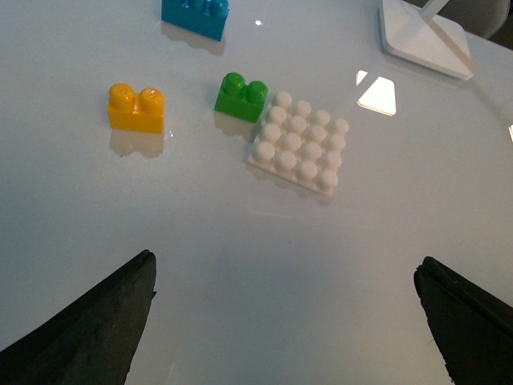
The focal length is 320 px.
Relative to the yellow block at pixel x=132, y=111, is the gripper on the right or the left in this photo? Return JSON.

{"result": "right"}

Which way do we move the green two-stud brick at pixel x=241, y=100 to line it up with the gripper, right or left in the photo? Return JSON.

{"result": "right"}

